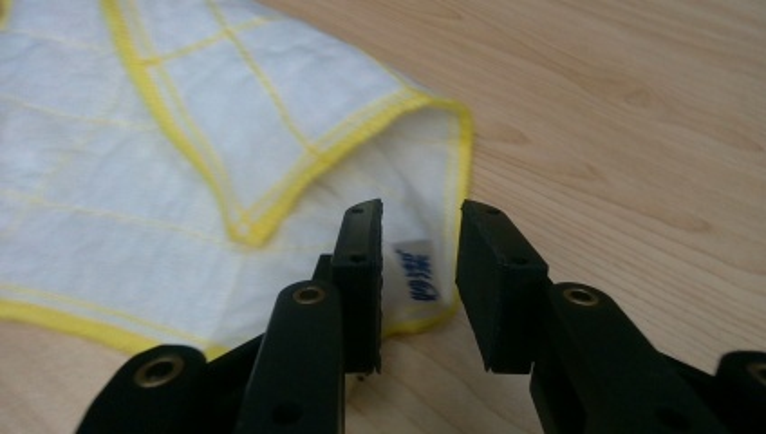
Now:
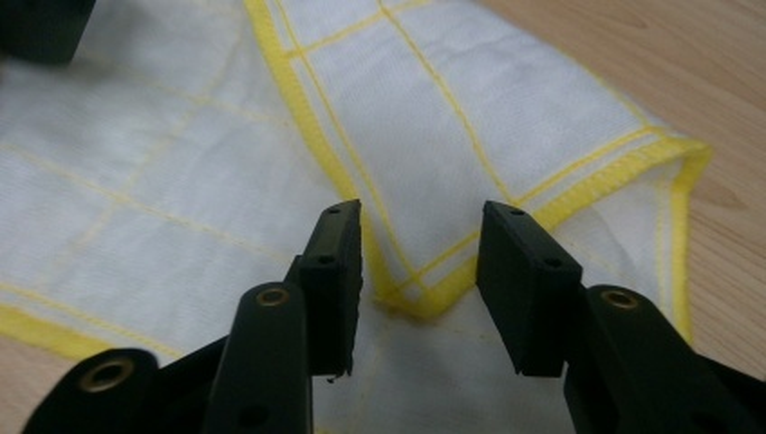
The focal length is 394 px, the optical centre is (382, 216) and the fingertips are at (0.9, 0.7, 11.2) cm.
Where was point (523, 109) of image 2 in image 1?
[320, 85]
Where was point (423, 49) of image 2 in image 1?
[251, 54]
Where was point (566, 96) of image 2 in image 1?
[353, 74]
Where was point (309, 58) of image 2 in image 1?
[164, 66]
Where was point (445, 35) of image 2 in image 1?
[269, 42]
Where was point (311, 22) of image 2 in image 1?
[166, 38]
